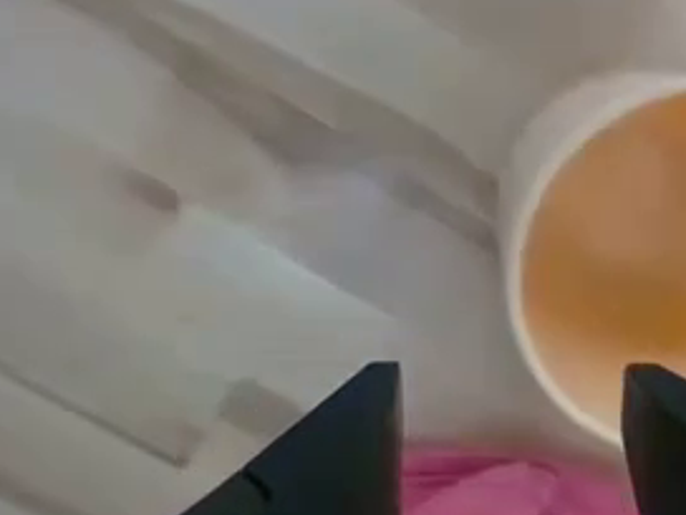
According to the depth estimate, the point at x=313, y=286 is 28 cm from the camera.
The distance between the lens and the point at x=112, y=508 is 31 cm.
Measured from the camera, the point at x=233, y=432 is 29 cm away.
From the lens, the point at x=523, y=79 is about 25 cm away.
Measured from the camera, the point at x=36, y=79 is 27 cm away.
